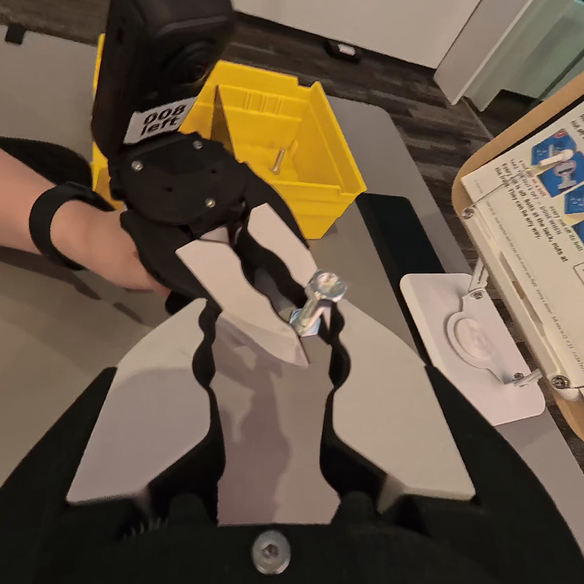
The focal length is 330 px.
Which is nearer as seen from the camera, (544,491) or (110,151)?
(544,491)

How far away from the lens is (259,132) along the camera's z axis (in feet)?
1.747

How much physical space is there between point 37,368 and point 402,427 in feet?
1.069

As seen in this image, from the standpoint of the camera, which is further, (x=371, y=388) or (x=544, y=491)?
(x=371, y=388)

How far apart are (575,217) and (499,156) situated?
10.9cm

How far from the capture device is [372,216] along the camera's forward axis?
560mm

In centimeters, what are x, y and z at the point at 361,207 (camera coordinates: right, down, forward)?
(11.0, -13.3, 56.4)

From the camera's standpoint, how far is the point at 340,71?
2638 mm

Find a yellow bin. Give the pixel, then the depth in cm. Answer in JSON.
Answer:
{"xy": [313, 198], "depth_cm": 40.3}

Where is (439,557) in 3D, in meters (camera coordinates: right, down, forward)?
(0.022, 0.040, 0.047)

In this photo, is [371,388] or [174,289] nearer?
[371,388]

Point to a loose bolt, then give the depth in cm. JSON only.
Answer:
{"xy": [278, 160], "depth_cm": 51.2}

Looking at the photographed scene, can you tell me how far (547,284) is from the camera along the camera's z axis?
1.062ft

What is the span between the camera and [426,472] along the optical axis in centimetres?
6.4

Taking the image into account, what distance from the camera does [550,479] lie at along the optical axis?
402 mm

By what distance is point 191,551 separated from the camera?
0.046 metres

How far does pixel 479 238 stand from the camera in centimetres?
36.5

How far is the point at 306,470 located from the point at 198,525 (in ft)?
0.964

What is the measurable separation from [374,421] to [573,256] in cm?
34.2
